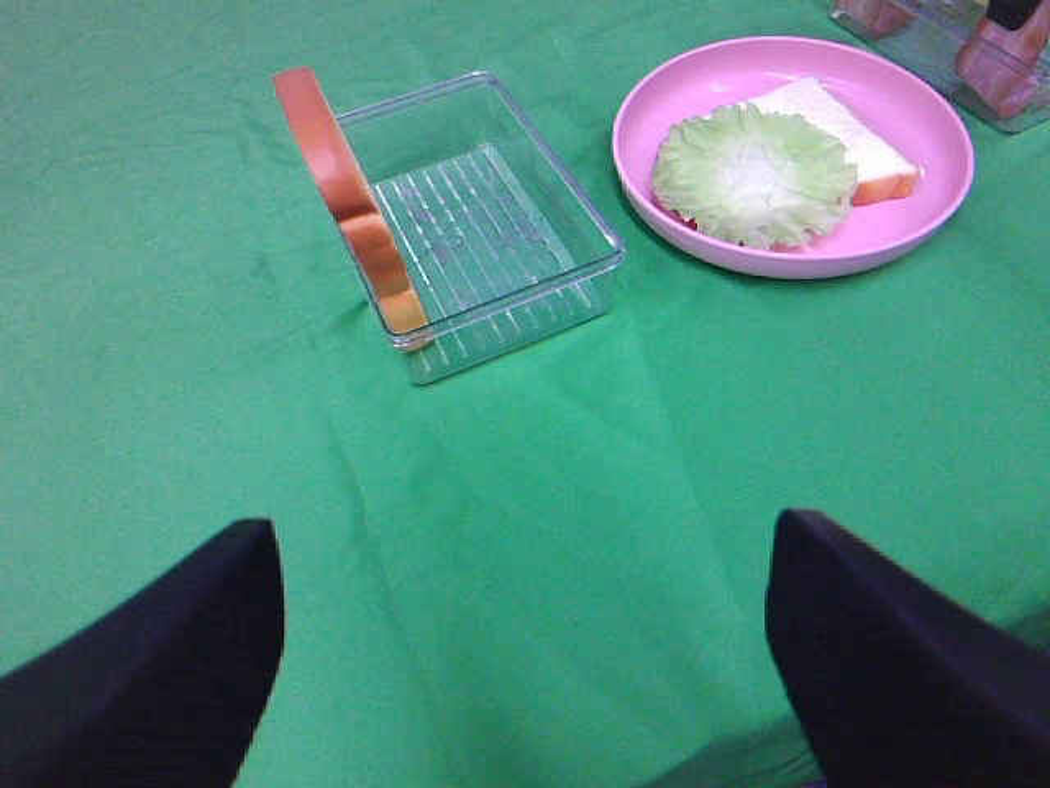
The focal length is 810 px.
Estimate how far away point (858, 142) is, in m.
0.500
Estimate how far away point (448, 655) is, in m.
0.350
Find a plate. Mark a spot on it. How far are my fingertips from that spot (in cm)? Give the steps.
Where the fingertips would meet: at (521, 571), depth ≈ 12.1 cm
Plate: at (734, 69), depth ≈ 56.2 cm
Forward = object depth − fingertip depth = 56.2 − 12.1 = 44.1 cm
Right of the fingertips ≈ 14.6 cm
Down from the fingertips ≈ -23.1 cm
Straight-line distance = √(forward² + right² + down²) = √(44.1² + 14.6² + (-23.1)²) = 51.9 cm
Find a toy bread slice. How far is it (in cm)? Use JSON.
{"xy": [888, 176], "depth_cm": 48.2}
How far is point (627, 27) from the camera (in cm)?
63.6
